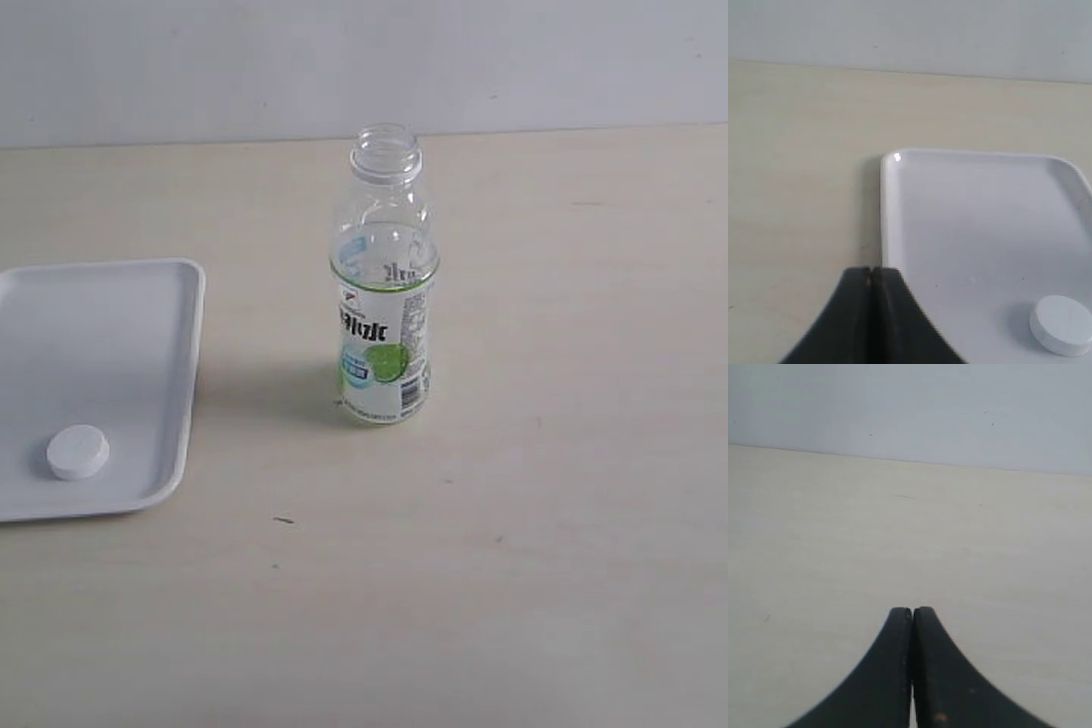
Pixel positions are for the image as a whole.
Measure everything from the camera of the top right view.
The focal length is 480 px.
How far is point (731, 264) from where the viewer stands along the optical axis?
1.171 ft

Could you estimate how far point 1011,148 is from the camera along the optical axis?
542 millimetres

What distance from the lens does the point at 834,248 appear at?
1.250 feet

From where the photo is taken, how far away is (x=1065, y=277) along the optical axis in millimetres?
380

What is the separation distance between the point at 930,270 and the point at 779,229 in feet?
0.426

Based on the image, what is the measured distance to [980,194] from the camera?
0.460 meters

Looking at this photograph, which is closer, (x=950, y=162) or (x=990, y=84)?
(x=950, y=162)

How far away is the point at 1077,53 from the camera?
687 mm

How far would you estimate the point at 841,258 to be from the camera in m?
0.374

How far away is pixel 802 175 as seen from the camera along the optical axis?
460 mm

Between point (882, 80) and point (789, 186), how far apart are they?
282 millimetres

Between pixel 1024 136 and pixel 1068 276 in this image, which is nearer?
pixel 1068 276

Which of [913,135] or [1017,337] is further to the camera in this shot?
[913,135]

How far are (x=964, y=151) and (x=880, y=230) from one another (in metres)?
0.149

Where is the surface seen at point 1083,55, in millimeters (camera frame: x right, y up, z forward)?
(238, 175, 689)

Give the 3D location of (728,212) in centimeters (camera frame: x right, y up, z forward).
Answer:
(-15.8, -2.6, 40.5)

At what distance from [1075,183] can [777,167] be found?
29.3cm
